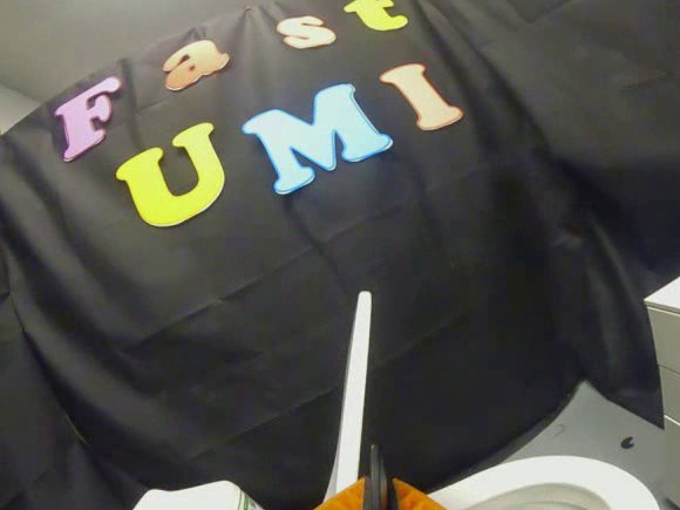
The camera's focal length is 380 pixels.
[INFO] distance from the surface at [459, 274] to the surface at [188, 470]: 99 centimeters
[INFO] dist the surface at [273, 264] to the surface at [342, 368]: 36 centimeters
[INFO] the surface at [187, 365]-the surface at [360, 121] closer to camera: The surface at [187, 365]
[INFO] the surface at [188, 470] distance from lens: 84 centimeters
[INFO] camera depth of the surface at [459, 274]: 102 centimeters
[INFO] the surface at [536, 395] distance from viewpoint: 101 centimeters
